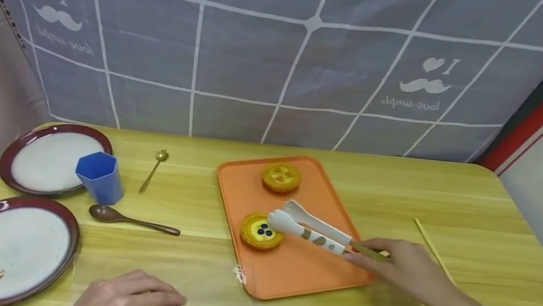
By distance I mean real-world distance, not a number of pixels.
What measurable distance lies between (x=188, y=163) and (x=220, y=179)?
0.250ft

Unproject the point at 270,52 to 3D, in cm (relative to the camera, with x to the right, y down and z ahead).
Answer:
(-0.4, -17.0, 52.0)

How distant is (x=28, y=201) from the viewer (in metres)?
0.483

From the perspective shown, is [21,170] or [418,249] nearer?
[418,249]

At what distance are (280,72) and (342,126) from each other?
0.194 metres

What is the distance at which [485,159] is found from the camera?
805 mm

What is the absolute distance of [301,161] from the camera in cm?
67.8

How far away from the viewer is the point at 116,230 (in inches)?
19.41

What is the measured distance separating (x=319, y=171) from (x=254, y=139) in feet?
0.512

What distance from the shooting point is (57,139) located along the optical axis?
0.566 m

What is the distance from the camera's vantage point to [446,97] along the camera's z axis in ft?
2.106

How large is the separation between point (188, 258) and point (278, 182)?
8.73 inches

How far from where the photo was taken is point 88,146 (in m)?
0.587

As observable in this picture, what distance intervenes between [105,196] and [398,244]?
45.4 cm

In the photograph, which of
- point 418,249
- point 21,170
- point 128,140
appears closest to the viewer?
point 418,249

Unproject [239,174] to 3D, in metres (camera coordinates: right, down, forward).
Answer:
(-0.063, 0.047, 0.624)

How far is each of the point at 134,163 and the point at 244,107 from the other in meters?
0.246

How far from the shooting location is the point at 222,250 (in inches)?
19.67

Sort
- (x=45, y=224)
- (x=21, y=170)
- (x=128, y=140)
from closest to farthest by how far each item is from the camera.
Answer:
(x=45, y=224) → (x=21, y=170) → (x=128, y=140)

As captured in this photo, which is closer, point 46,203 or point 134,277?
point 134,277

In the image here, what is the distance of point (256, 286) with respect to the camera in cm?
45.8

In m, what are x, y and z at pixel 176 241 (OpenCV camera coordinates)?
(-0.154, 0.162, 0.497)
